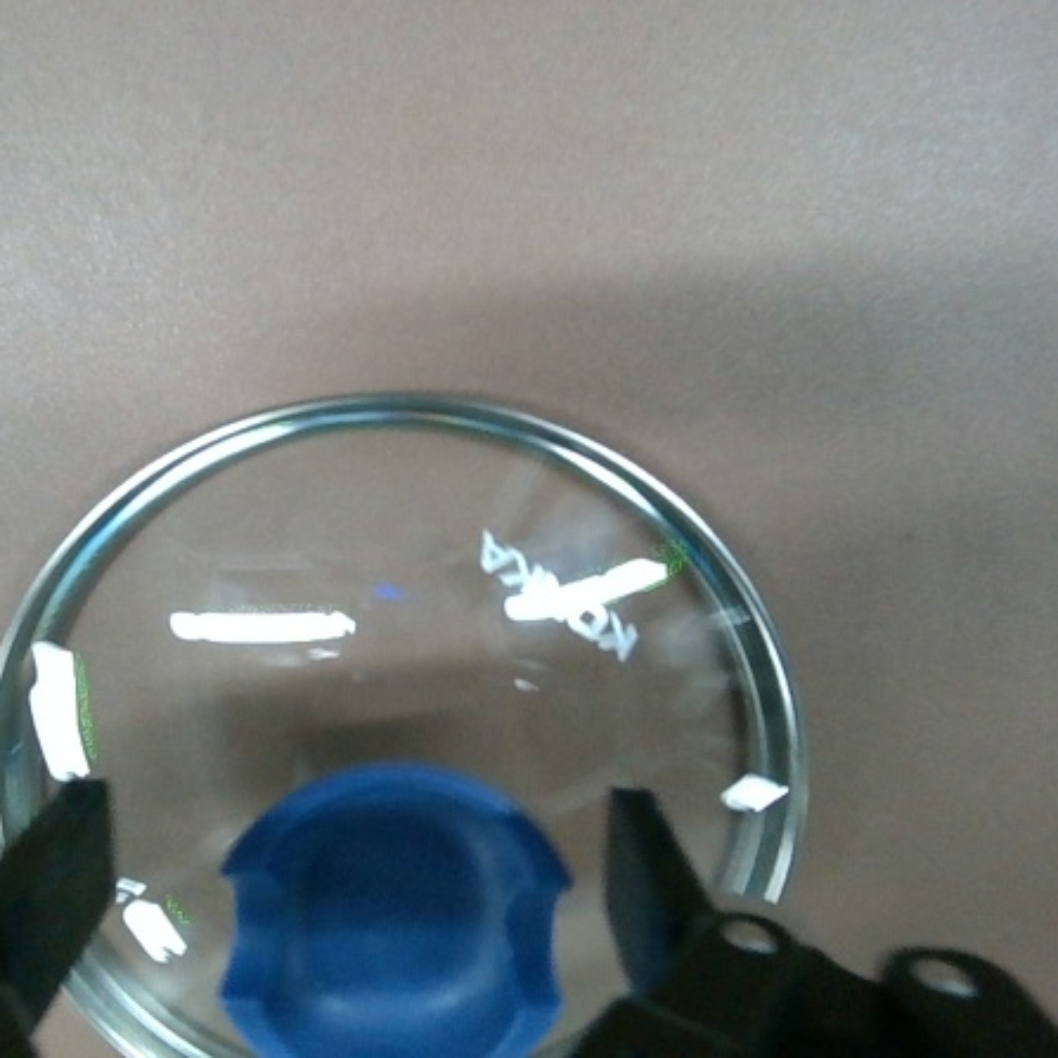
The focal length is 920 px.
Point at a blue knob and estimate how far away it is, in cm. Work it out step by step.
Position in the image: (396, 907)
Endpoints: (235, 911), (555, 911)
Size in pixels = 555 − 235 = 320 px
Actual size ≈ 5.2 cm
Distance from the camera = focal length × actual size ÷ size in pixels = 920 × 5.2 ÷ 320 = 14.9 cm
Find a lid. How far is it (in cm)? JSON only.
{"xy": [413, 633], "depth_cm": 19.3}
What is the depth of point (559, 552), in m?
0.190
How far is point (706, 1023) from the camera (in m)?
0.088
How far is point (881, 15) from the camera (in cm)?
17.1
